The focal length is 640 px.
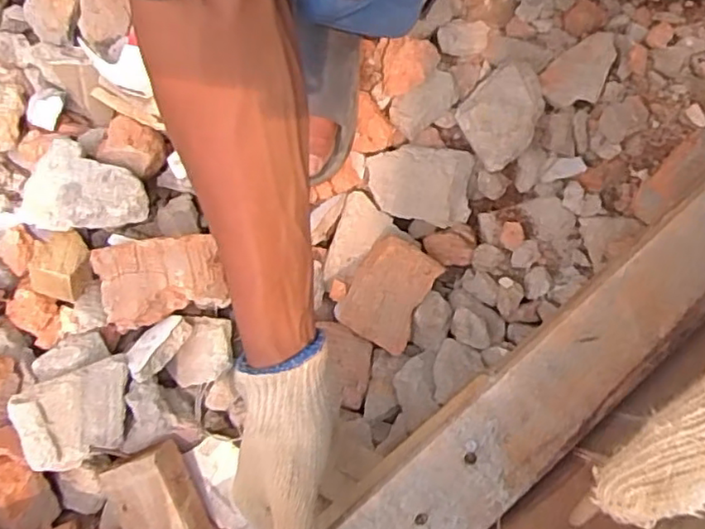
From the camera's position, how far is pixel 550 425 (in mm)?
374

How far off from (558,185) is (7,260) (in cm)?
48.4

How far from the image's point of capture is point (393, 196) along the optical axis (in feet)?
1.788

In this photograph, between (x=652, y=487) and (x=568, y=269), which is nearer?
(x=652, y=487)

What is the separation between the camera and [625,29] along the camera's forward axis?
563 mm

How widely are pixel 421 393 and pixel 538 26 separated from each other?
344 mm

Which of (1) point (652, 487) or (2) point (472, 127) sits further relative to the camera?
(2) point (472, 127)

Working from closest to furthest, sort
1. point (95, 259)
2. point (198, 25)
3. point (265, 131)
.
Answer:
point (198, 25)
point (265, 131)
point (95, 259)

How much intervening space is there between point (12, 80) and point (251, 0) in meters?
0.395

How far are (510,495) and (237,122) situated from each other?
0.255m

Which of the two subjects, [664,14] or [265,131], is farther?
[664,14]

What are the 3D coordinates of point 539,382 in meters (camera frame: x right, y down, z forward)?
(0.110, 0.070, 0.378)

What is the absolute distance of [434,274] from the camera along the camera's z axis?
1.702 ft

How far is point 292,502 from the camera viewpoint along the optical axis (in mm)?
355

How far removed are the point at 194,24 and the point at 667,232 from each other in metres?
0.299

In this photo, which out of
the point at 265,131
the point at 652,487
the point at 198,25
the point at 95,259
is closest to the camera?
the point at 652,487

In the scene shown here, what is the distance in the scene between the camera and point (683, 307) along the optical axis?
1.261 ft

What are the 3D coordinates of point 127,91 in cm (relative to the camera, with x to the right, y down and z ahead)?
(-19.3, -14.8, 54.7)

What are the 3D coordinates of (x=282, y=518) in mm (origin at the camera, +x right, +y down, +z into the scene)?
(-39, 141, 355)

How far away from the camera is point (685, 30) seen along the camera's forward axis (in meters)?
0.559

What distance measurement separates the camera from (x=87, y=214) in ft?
1.730

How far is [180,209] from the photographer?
1.888 feet

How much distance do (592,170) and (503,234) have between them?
0.094m
